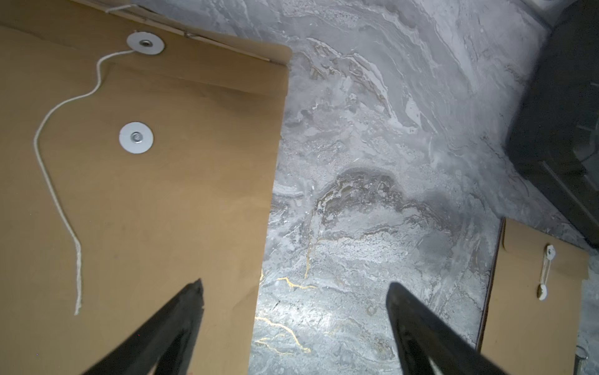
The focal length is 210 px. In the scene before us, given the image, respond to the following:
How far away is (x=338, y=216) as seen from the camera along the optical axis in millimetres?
237

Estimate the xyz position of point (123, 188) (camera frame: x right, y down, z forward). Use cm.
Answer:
(-14.3, 0.9, 17.5)

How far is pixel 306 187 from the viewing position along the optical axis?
22.5 cm

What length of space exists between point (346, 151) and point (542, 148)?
0.275 metres

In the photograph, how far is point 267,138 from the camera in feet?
0.686

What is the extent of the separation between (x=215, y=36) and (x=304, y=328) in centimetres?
29.0

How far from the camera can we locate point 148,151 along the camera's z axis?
180mm

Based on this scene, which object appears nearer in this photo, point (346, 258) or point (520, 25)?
point (346, 258)

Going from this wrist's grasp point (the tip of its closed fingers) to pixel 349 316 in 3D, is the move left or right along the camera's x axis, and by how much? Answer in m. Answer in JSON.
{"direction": "right", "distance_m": 0.063}

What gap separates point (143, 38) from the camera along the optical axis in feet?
0.576

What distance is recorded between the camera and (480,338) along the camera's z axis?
1.012 ft

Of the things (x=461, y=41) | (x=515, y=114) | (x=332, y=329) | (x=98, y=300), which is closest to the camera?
(x=98, y=300)

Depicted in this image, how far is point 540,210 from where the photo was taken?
34.9cm

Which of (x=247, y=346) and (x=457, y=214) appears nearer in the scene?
(x=247, y=346)

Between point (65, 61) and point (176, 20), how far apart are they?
0.089m

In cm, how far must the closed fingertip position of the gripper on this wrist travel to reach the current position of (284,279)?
13.4

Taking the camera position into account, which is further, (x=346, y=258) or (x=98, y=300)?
(x=346, y=258)

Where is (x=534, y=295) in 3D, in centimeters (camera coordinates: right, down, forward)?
(39.6, 18.3, 34.6)

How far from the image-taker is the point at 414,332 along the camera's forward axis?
0.076 metres

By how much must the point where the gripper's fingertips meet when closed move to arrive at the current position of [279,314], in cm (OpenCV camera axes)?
(-1.6, 8.3, 12.3)

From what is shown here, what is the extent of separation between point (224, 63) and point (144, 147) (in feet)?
0.325

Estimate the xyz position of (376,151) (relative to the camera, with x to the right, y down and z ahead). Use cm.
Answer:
(9.7, -2.9, 25.1)

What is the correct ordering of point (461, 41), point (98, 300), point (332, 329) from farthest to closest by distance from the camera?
point (461, 41) → point (332, 329) → point (98, 300)

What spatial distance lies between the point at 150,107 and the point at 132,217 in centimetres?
8.9

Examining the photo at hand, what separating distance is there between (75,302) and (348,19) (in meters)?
0.359

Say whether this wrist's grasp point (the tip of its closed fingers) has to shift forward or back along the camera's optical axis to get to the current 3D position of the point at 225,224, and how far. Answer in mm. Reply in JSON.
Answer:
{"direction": "forward", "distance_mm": 104}

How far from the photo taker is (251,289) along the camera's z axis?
0.680ft
